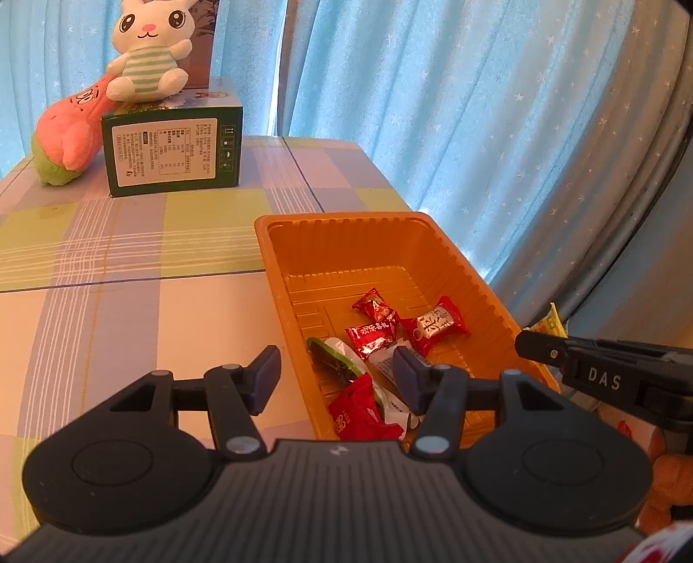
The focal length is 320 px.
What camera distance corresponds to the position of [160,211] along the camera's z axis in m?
0.382

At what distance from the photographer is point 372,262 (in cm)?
38.4

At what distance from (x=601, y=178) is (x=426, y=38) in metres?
0.715

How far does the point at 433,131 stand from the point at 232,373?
74.9 cm

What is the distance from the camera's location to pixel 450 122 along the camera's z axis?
681 mm

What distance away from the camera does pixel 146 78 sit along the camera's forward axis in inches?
12.33

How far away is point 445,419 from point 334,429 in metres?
0.129

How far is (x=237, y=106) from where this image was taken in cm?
37.7

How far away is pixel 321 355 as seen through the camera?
0.263m

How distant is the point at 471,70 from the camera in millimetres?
592

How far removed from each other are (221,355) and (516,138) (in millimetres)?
842

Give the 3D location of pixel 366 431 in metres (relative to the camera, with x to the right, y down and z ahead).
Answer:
(0.019, 0.105, 0.199)

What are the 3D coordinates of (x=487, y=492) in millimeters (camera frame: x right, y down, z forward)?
(26, 39, 43)

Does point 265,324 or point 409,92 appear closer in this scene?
point 265,324

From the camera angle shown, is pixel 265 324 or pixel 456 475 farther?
pixel 265 324

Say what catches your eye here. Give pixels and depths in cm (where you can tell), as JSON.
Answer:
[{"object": "pink-and-green plush", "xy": [69, 139]}, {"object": "yellow packet", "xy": [550, 323], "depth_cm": 17.1}, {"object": "green box", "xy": [171, 150], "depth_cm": 37.7}, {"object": "green-and-white packet", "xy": [342, 360], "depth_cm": 25.2}, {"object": "orange plastic tray", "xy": [277, 260]}, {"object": "white rabbit plush", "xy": [147, 56], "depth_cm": 29.9}]

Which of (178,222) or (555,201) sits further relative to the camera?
(555,201)

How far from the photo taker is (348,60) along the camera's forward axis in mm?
619
